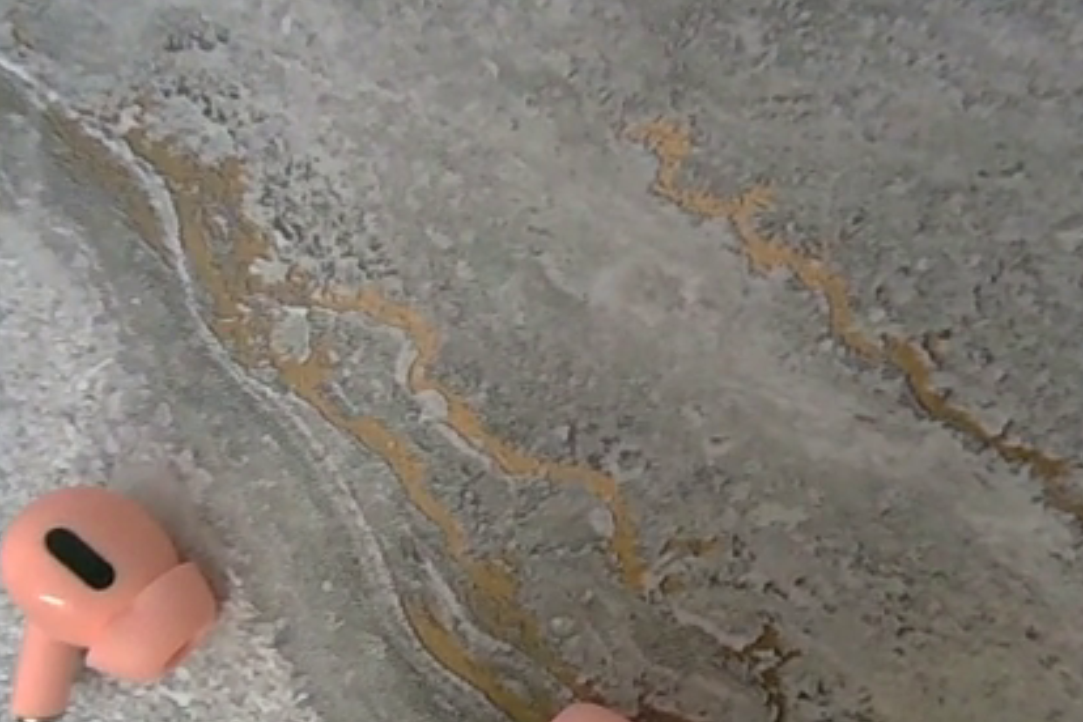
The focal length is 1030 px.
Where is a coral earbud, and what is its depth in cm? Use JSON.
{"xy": [98, 579], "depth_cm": 10.2}
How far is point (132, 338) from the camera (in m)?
0.110
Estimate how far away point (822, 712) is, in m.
0.092
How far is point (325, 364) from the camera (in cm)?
10.3
